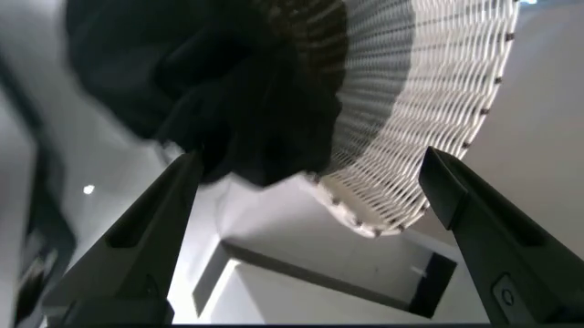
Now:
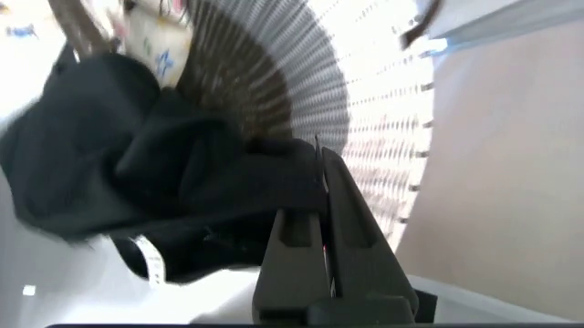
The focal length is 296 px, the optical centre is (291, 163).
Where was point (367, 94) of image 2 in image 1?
[437, 39]
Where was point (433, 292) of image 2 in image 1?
[453, 258]
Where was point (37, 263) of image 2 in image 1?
[98, 165]
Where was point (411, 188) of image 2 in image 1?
[466, 144]
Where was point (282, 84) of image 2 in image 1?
[343, 20]
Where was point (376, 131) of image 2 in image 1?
[440, 81]
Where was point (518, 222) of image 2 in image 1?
[569, 207]
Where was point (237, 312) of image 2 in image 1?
[264, 241]
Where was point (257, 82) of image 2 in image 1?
[317, 16]
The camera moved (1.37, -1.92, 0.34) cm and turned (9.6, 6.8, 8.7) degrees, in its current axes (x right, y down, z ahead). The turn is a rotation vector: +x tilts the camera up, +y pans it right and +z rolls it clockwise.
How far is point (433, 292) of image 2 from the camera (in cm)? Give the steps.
Match in image 1: (453, 258)
Lens distortion: small
Without the rotation = (453, 258) rotated by (-9.6, -6.8, -8.7) degrees = (434, 285)
Shift in y = 285 - 292 = -7 px, too small to triangulate
Depth by eye ≈ 82.2 cm
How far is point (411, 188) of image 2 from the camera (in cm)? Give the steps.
Match in image 1: (466, 144)
Lens distortion: small
Without the rotation = (466, 144) rotated by (-9.6, -6.8, -8.7) degrees = (420, 171)
Shift in y = 171 - 188 = -17 px
Pixels from centre = 171 - 163 = 8 px
Depth = (focal length · move down - pixels from centre · move ahead) / shift = (296 · (-1.92) - 8 · 0.34) / (-17) = (-568.32 - 2.72) / (-17) = -571.04 / (-17) = 33.6 cm
